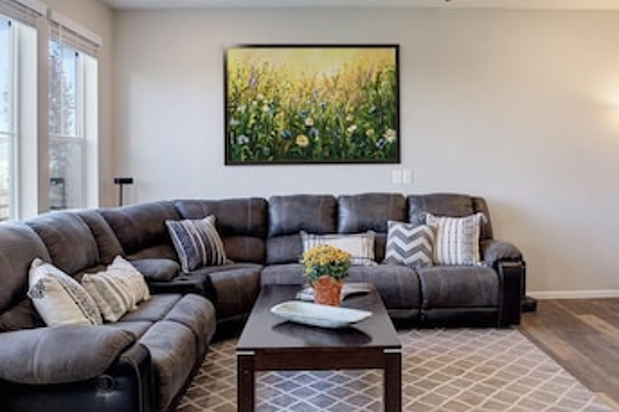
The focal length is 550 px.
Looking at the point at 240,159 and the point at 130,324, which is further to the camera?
the point at 240,159

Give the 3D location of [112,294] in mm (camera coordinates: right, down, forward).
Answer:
(-1102, 485, 3213)

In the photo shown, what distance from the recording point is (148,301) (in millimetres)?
3555

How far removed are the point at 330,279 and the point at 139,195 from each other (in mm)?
2916

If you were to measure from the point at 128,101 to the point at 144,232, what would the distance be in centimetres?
159

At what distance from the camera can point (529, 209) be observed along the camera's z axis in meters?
5.35

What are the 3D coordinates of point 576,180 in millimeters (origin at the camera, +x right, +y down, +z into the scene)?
(2623, -256, 5320)

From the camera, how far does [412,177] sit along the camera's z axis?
5368 millimetres

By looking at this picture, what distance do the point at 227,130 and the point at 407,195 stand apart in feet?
6.06

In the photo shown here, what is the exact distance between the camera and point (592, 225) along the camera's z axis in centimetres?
534

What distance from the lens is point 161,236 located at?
15.3ft

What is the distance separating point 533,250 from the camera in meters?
5.38

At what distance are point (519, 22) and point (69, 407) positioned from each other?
4.90 meters

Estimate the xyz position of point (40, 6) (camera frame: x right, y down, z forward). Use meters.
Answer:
(-1.90, -1.43, 3.93)

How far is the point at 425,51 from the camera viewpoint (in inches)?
207

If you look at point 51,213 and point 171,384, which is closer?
point 171,384

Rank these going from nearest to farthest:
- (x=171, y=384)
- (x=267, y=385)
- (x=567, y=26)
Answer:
(x=171, y=384) → (x=267, y=385) → (x=567, y=26)

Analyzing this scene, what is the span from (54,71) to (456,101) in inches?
140

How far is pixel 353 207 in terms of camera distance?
16.7 ft

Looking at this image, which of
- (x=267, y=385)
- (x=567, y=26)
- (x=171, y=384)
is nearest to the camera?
(x=171, y=384)

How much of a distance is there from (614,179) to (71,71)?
16.8ft

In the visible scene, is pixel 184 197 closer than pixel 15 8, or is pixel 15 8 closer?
pixel 15 8

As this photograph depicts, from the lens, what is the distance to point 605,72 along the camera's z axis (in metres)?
5.25
